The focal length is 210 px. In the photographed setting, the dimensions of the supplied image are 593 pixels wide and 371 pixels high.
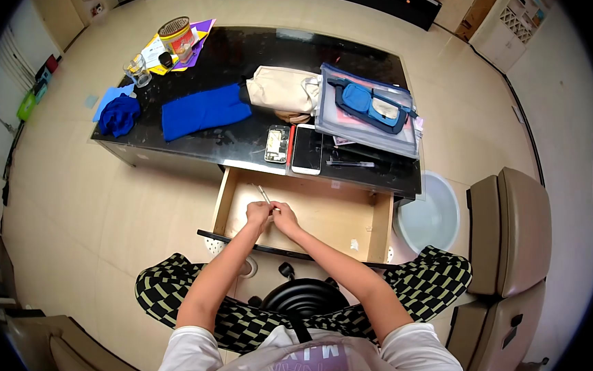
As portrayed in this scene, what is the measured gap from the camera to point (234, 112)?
58.8cm

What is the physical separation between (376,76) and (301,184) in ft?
1.656

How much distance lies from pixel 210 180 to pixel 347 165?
590 millimetres

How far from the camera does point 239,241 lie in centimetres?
43.3

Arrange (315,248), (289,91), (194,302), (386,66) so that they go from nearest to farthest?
(194,302) < (315,248) < (289,91) < (386,66)

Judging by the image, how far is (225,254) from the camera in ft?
1.312

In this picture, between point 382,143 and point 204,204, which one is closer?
point 382,143

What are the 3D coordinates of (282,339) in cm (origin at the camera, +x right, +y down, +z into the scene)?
(-2.8, 35.7, 39.6)

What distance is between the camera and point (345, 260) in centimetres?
41.8

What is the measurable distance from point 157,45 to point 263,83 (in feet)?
2.244

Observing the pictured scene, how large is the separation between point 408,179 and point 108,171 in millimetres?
1513

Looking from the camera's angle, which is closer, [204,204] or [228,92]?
[228,92]

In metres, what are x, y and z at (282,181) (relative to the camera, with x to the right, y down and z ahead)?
(-0.051, -0.014, 0.760)

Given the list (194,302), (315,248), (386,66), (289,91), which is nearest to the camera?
(194,302)

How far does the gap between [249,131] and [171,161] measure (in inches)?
19.93

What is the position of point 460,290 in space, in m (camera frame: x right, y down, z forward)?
(0.434, 0.278, 0.378)

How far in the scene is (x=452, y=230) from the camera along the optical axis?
76.9 centimetres

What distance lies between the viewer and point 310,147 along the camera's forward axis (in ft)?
2.052

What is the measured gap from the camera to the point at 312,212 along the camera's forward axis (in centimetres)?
74.6

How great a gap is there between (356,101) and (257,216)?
0.422m

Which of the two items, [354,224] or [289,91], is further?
[354,224]

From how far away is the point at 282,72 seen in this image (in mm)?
589

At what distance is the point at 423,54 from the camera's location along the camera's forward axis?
1391 mm
